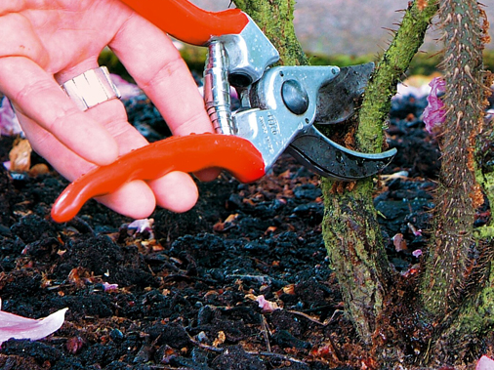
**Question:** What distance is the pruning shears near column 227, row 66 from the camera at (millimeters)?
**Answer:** Roughly 674 millimeters.

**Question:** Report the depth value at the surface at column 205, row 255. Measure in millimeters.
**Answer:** Roughly 759 millimeters.

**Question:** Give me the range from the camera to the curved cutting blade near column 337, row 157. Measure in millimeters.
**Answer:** Roughly 664 millimeters.

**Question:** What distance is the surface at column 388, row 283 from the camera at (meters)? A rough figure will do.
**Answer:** Roughly 0.66 meters.

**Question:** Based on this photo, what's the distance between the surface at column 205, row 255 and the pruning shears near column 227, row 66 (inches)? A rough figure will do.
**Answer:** Roughly 5 inches.

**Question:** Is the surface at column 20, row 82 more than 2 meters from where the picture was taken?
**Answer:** No.

